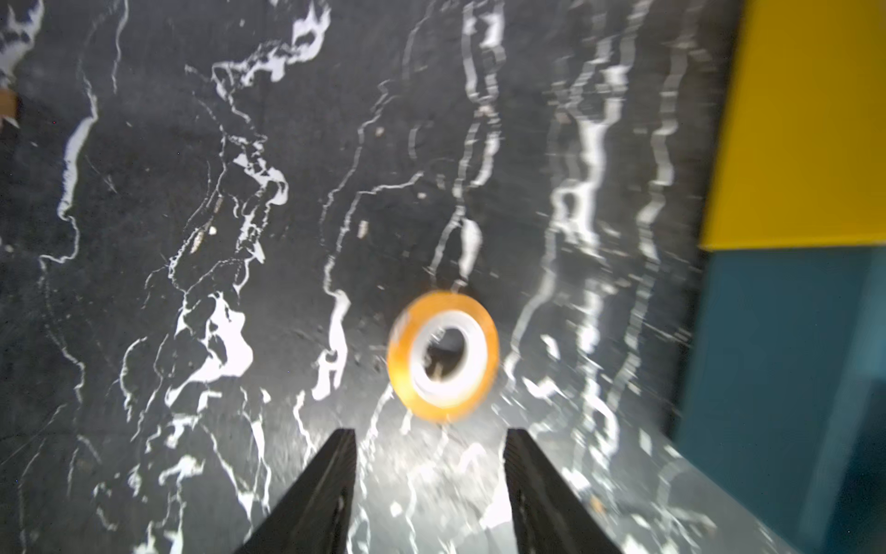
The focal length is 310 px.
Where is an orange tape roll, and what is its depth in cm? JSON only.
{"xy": [438, 399], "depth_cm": 15.0}
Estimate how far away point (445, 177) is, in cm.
15.5
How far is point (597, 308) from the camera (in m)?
0.158
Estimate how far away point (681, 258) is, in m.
0.159
